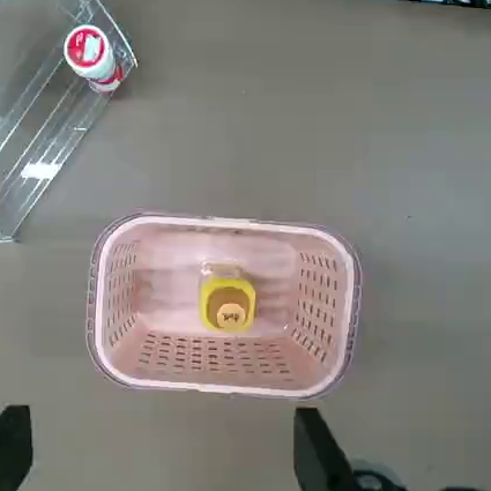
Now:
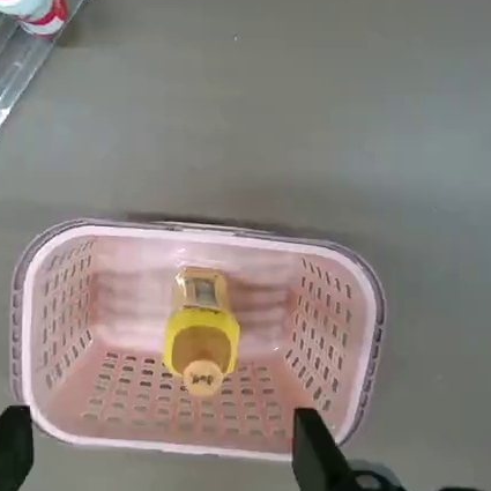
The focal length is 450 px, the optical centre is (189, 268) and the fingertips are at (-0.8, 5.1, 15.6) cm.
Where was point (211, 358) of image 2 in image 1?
[237, 303]
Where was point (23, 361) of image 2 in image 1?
[96, 318]
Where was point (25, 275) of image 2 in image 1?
[101, 253]
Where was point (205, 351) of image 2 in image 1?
[231, 300]
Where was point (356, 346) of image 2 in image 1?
[341, 304]
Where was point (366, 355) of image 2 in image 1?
[349, 308]
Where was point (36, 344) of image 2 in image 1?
[104, 308]
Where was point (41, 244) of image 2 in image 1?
[112, 231]
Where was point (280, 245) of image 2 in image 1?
[284, 228]
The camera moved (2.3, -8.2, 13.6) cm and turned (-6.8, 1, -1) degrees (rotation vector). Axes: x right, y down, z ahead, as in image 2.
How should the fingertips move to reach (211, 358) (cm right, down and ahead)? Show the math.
In image 1: (237, 303)
Lens distortion: small
Without the rotation = (237, 303) rotated by (6.8, -1, 1) degrees = (229, 250)
Shift in y = 250 - 358 = -108 px
Pixels from centre = 250 - 268 = -18 px
Depth = (focal length * move down - pixels from centre * move ahead) / shift = (450 * (-8.2) - (-18) * 13.6) / (-108) = (-3690 - (-244.8)) / (-108) = -3445.2 / (-108) = 31.9 cm
Right of the camera = (x - centre x) * depth / focal length = (211 - 189) * 31.9 / 450 = 1.6 cm
Down from the camera = (y - centre y) * depth / focal length = (358 - 268) * 31.9 / 450 = 6.4 cm
Offset = (right, down, depth) - fingertips = (1.6, 6.4, 31.9) - (-0.8, 5.1, 15.6) = (2.4, 1.3, 16.3) cm
If I closed now, would that point be between the fingertips? no
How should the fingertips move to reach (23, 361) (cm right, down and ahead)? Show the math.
In image 1: (96, 318)
Lens distortion: small
Without the rotation = (96, 318) rotated by (6.8, -1, 1) degrees = (88, 263)
Shift in y = 263 - 361 = -98 px
Pixels from centre = 263 - 268 = -5 px
Depth = (focal length * move down - pixels from centre * move ahead) / shift = (450 * (-8.2) - (-5) * 13.6) / (-98) = (-3690 - (-68)) / (-98) = -3622 / (-98) = 37.0 cm
Right of the camera = (x - centre x) * depth / focal length = (23 - 189) * 37.0 / 450 = -13.6 cm
Down from the camera = (y - centre y) * depth / focal length = (361 - 268) * 37.0 / 450 = 7.6 cm
Offset = (right, down, depth) - fingertips = (-13.6, 7.6, 37.0) - (-0.8, 5.1, 15.6) = (-12.8, 2.5, 21.4) cm
If I closed now, would that point be between the fingertips? no
